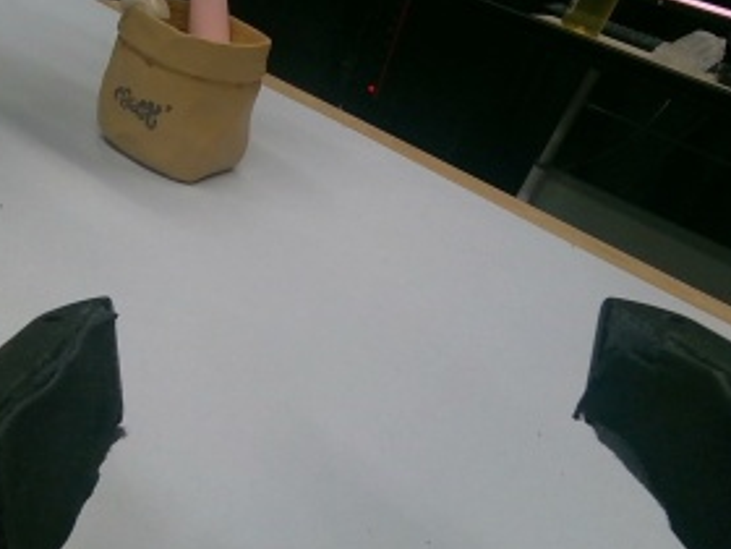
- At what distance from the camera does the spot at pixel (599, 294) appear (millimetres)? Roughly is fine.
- 362 mm.
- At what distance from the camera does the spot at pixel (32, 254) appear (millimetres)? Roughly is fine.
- 213 mm.
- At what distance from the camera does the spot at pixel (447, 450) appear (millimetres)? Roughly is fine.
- 206 mm.
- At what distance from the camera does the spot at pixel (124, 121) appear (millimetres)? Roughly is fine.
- 290 mm.
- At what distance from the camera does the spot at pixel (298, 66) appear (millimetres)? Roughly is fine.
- 1773 mm.
